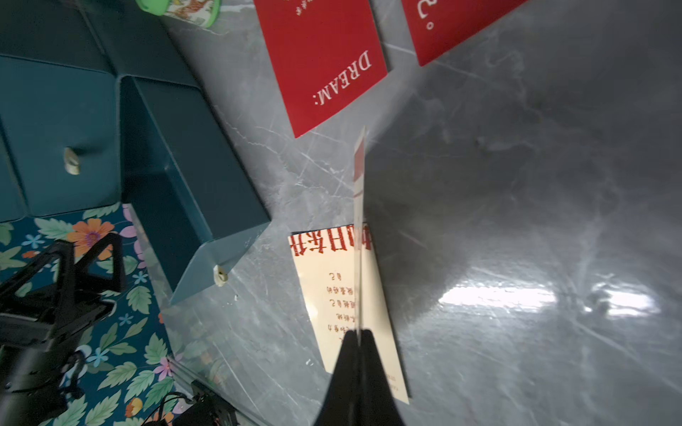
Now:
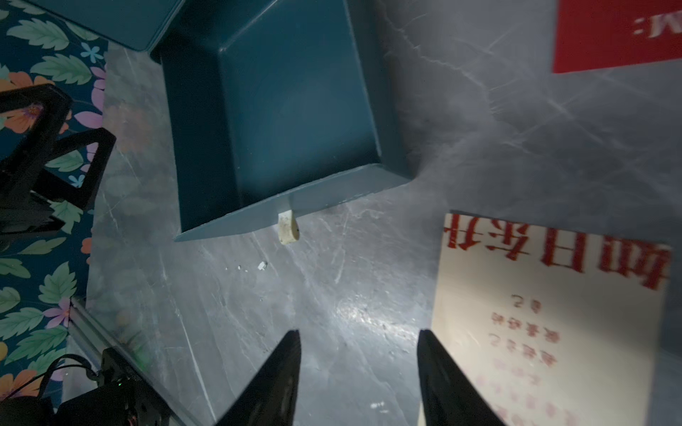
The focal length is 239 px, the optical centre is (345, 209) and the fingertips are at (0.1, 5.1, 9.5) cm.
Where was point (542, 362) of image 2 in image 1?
[352, 307]
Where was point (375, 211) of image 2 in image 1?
[265, 245]
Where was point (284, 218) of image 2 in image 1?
[216, 271]
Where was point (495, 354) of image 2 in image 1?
[336, 310]
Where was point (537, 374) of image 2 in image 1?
[353, 315]
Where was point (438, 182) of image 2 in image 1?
[281, 217]
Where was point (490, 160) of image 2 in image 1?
[294, 197]
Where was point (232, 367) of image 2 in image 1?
[248, 367]
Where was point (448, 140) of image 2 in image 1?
[276, 190]
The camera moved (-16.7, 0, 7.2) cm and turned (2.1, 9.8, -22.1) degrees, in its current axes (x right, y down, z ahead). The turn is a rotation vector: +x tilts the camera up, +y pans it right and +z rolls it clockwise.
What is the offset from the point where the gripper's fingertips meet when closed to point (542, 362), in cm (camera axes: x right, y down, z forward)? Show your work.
Same point in image 1: (352, 307)
Lens distortion: small
With the camera's turn undone = (352, 307) rotated by (-2.1, -9.8, 22.1) degrees = (271, 307)
Shift in x = 271 - 542 = -271 px
Pixels from centre = 271 - 345 = -74 px
Depth = (focal length × move right - pixels from centre × move ahead) / shift = (239 × (-16.7) - (-74) × 7.2) / (-271) = (-3991.3 - (-532.8)) / (-271) = -3458.5 / (-271) = 12.8 cm
Right of the camera ≈ 10.6 cm
Down from the camera ≈ 7.7 cm
Offset = (right, down, depth) - fingertips = (10.6, 7.7, 12.8) - (0.1, 5.1, 9.5) = (10.5, 2.6, 3.3) cm
Between the fingers? no
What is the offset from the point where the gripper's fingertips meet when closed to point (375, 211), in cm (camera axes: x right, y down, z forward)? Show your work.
Same point in image 1: (265, 245)
Lens distortion: small
With the camera's turn undone = (265, 245) rotated by (-2.1, -9.8, 22.1) degrees = (206, 213)
Shift in x = 206 - 375 = -169 px
Pixels from centre = 206 - 345 = -139 px
Depth = (focal length × move right - pixels from centre × move ahead) / shift = (239 × (-16.7) - (-139) × 7.2) / (-169) = (-3991.3 - (-1000.8)) / (-169) = -2990.5 / (-169) = 17.7 cm
Right of the camera = (x - centre x) × depth / focal length = (375 - 345) × 17.7 / 239 = 2.2 cm
Down from the camera = (y - centre y) × depth / focal length = (211 - 209) × 17.7 / 239 = 0.1 cm
Offset = (right, down, depth) - fingertips = (2.2, 0.1, 17.7) - (0.1, 5.1, 9.5) = (2.1, -5.0, 8.2) cm
Between the fingers? no
